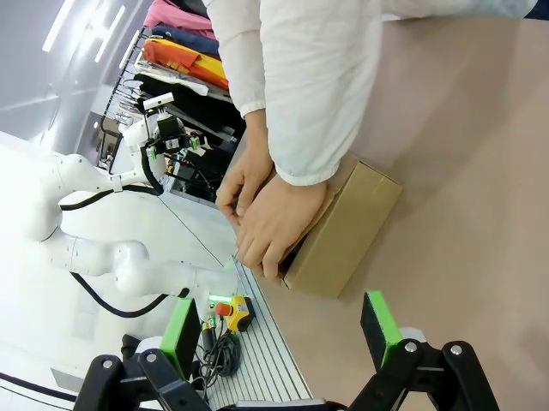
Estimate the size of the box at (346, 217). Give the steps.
Actual span: about 17.8 cm
Edge pixels: (302, 290), (375, 170)
Apparent span = sqrt((375 - 302)^2 + (290 - 170)^2) = 140 px
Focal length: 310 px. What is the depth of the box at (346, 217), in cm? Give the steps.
Distance from the camera = focal length * actual span / apparent span = 310 * 17.8 / 140 = 39.4 cm
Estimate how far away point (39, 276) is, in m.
1.743
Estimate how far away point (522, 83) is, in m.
0.247
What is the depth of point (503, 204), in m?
0.250
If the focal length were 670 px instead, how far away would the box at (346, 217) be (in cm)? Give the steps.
Distance from the camera = focal length * actual span / apparent span = 670 * 17.8 / 140 = 85.2 cm
